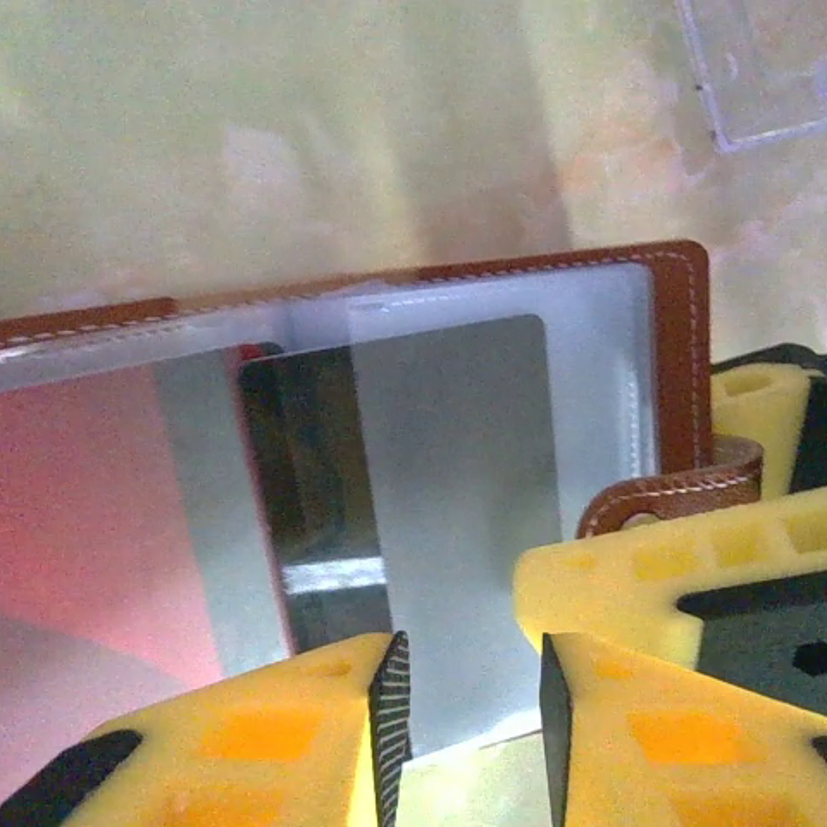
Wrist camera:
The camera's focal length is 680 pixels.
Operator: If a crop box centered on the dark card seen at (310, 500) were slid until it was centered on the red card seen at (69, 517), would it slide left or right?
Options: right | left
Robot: left
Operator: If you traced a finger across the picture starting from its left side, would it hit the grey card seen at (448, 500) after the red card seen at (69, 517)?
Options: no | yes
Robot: yes
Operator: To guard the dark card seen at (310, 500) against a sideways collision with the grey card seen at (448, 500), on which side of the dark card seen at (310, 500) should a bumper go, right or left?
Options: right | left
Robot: right
